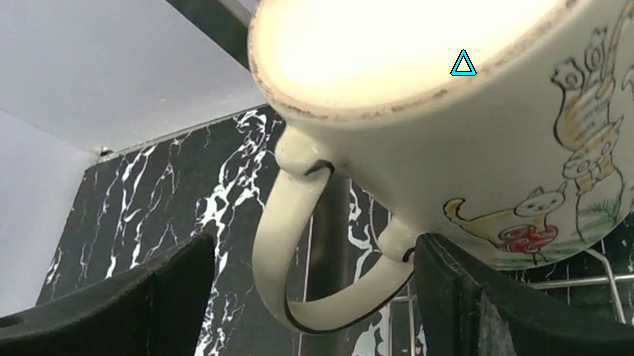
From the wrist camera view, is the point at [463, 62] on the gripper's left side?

no

